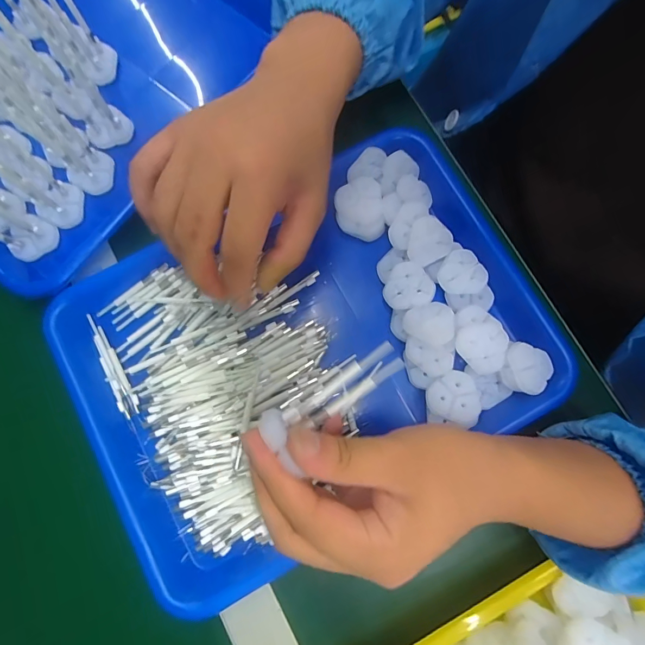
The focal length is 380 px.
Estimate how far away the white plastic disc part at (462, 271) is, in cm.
29.9
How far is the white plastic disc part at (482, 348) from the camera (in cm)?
28.0
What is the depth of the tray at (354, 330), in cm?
29.1
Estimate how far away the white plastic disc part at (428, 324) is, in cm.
28.4
